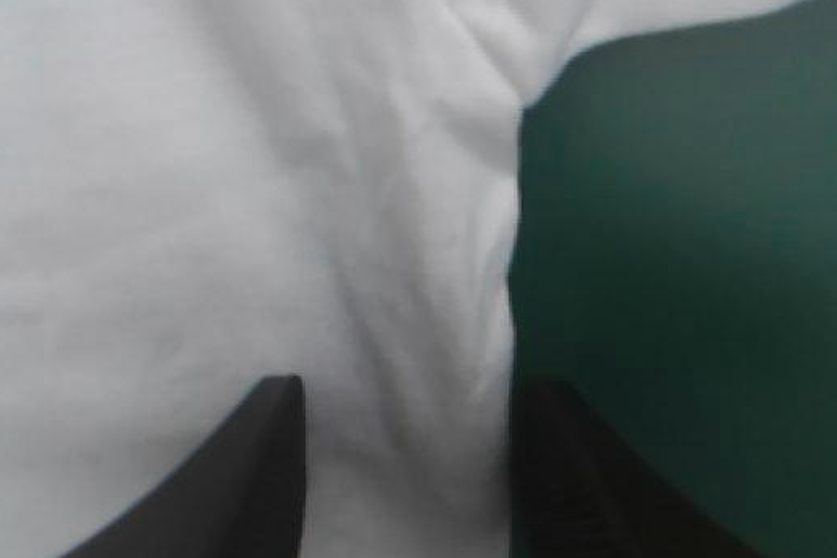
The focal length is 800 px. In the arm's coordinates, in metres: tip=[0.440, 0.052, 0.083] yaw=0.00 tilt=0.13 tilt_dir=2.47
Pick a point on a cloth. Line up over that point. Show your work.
Cloth: pixel (203, 109)
Where the gripper would land: (415, 436)
Gap right in the picture: about -0.030 m
Gap up in the picture: about 0.049 m
Picture right, in the arm's axes = (cos(yaw), sin(yaw)) = (cos(0.00), sin(0.00)) = (1.000, 0.000)
Picture up, in the arm's axes = (-sin(yaw), cos(yaw)) = (0.000, 1.000)
Move = gap right * picture right + gap up * picture up = -0.030 * (1.000, 0.000) + 0.049 * (0.000, 1.000) = (-0.030, 0.049) m
Target = tip + move = (0.440, 0.052) + (-0.030, 0.049) = (0.410, 0.101) m
Distance to move = sqrt((-0.030)^2 + 0.049^2) = 0.057 m
Already lined up (within 0.02 m)? 0.057 >= 0.02, so no
